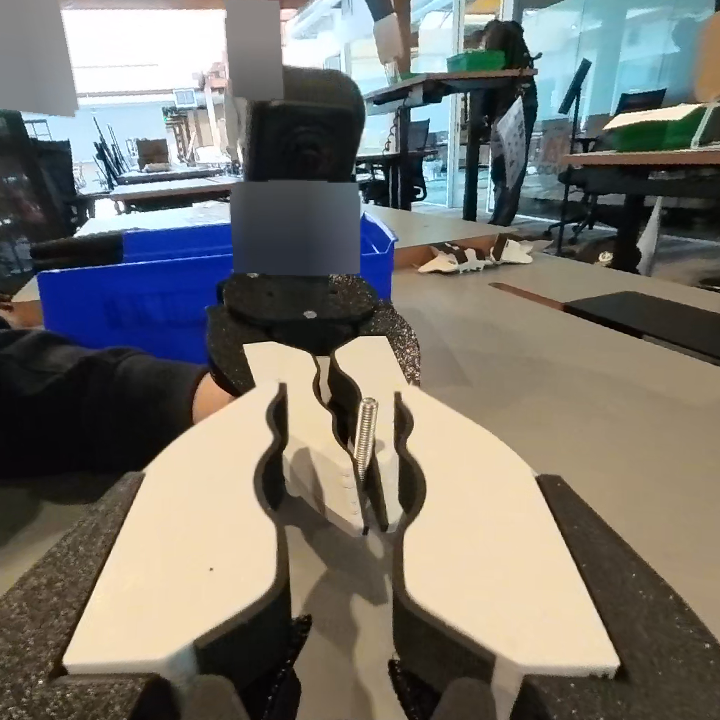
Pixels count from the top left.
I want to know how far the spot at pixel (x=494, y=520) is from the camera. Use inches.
3.2in
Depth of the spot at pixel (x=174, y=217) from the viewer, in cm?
143.8cm
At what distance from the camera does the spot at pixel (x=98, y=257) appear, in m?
0.767m
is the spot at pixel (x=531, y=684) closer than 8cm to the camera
Yes
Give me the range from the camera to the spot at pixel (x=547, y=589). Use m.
0.068m
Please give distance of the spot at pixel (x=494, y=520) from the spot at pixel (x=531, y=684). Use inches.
1.1in
